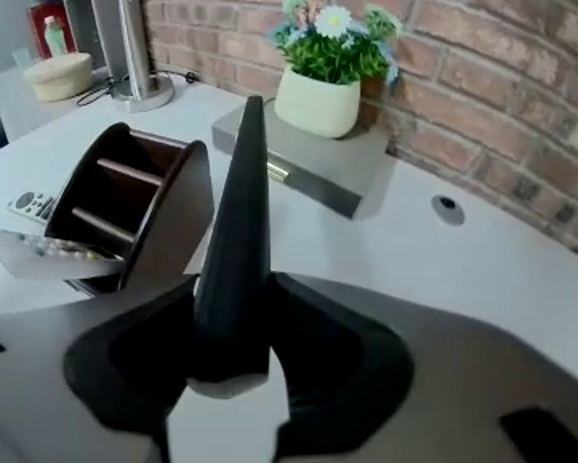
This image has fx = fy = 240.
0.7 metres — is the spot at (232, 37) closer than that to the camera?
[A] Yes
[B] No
A
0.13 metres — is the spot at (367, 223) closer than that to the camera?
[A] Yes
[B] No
B
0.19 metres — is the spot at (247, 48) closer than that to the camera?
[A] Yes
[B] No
B
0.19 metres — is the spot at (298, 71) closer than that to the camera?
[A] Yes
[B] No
B
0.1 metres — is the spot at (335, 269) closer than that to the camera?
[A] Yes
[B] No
B
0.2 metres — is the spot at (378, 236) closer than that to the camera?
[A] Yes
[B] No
B
